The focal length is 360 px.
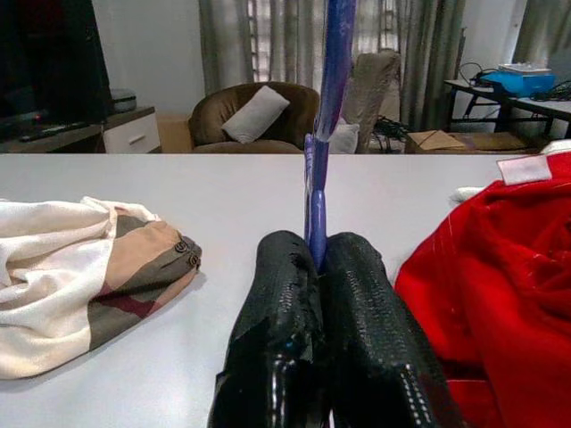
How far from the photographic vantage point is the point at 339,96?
77mm

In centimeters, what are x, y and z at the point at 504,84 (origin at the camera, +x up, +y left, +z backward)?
(48.4, -84.0, -138.3)

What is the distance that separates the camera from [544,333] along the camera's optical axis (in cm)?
17.3

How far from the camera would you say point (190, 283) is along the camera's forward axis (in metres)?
0.346

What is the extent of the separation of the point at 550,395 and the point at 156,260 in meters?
0.284

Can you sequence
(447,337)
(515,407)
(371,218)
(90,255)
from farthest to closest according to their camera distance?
(371,218) → (90,255) → (447,337) → (515,407)

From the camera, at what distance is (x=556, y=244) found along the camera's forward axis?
22.3cm

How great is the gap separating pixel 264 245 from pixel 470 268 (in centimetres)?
19.6

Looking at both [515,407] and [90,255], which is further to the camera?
[90,255]

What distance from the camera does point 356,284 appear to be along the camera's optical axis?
0.071 m

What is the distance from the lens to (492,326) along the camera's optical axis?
0.193 meters

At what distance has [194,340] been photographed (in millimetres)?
277

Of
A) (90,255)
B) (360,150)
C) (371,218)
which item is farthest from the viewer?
(360,150)

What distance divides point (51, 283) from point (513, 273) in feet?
1.065

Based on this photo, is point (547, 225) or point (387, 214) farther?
point (387, 214)

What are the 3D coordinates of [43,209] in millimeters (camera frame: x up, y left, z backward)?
(0, 212, -316)

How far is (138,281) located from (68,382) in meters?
0.086

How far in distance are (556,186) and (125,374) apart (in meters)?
0.312

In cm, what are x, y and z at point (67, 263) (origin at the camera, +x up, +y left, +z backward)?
(-4.4, 17.9, -29.6)

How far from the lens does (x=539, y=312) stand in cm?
18.7

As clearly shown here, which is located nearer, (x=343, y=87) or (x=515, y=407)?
(x=343, y=87)

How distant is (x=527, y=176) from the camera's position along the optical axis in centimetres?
23.6
